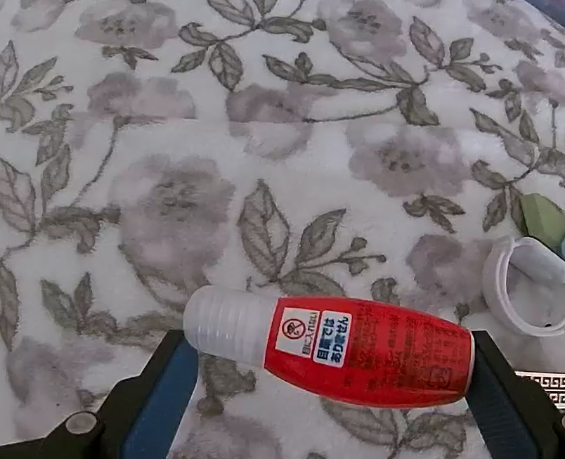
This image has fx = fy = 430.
- Does the camera see the red bottle near 362,351 from a shorter distance than the spot at 455,313? (yes/no)
- Yes
- Depth check: which is nearer the camera, the spot at 528,1 or the floral blanket near 114,92?
- The floral blanket near 114,92
- How far off is the spot at 198,92 from whoever took this picture?
- Approx. 24.3 cm
- How far is the spot at 70,224 from me, looking through this camera?
- Approx. 20.7 cm
- Could you estimate how far the spot at 251,159 is from the camera?
- Approx. 23.0 cm
- The spot at 138,187 to the floral blanket near 114,92, how far?
- Approx. 6.8 cm
- Can you tell if the spot at 138,187 is more than 10 cm away from the camera? (yes/no)
- Yes
